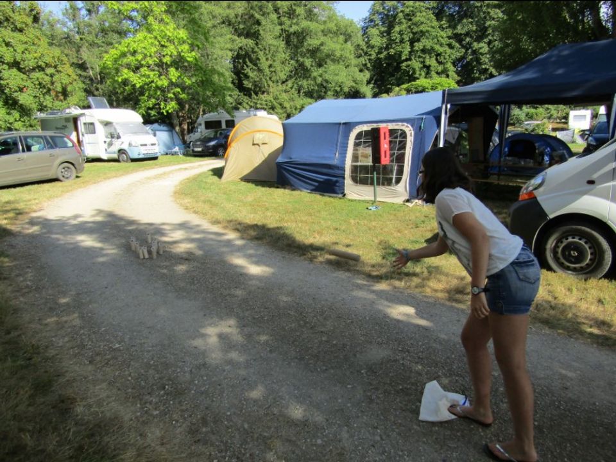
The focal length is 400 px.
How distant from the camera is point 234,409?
2.79m

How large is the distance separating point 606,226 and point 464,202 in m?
3.76

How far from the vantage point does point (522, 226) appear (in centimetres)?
520

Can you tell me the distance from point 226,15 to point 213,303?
3521 cm

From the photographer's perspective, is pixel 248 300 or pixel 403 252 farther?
pixel 248 300

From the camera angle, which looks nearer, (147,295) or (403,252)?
(403,252)

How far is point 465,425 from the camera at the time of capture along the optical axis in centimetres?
260

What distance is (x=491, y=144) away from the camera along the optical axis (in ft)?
45.7

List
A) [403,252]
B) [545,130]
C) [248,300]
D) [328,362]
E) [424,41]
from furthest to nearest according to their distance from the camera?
[424,41] > [545,130] > [248,300] > [328,362] > [403,252]

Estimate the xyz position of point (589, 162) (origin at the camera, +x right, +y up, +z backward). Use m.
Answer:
(3.41, 0.84, -4.80)

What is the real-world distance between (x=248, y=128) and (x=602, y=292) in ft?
39.5

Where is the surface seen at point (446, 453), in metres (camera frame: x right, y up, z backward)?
(0.84, -1.34, -2.38)

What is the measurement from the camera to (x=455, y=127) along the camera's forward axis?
14141 mm

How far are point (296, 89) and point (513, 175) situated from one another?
27078 millimetres

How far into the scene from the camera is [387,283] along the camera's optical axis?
5078 mm

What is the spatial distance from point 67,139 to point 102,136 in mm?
7884

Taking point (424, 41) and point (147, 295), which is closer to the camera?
point (147, 295)

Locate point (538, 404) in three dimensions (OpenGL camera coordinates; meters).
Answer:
(1.63, -1.22, -2.79)

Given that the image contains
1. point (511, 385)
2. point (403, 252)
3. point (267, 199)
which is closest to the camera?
point (511, 385)

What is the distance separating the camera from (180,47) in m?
23.4

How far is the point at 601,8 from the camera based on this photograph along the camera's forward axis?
3721 millimetres

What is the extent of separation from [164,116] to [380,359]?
1276 inches

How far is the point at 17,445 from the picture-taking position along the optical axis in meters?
2.32
